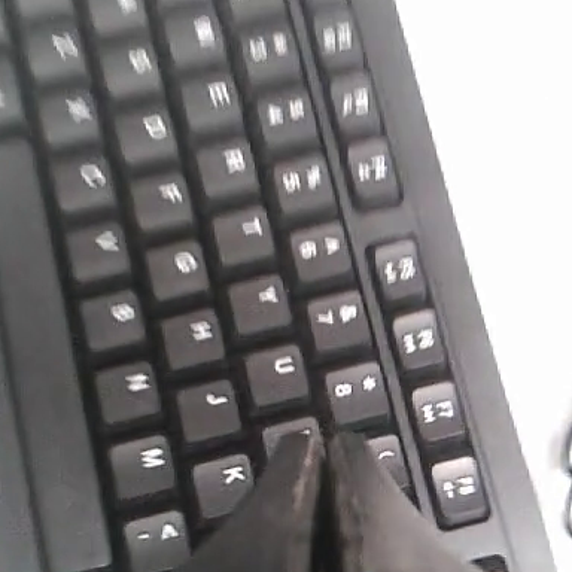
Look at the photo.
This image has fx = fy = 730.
The straight-line distance between the gripper tips and the keyboard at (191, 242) is 0.097 metres.
For alignment with the space bar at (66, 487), the direction of travel is left.
For the fingertips to be even with the space bar, the arm must advance 0.057 metres.
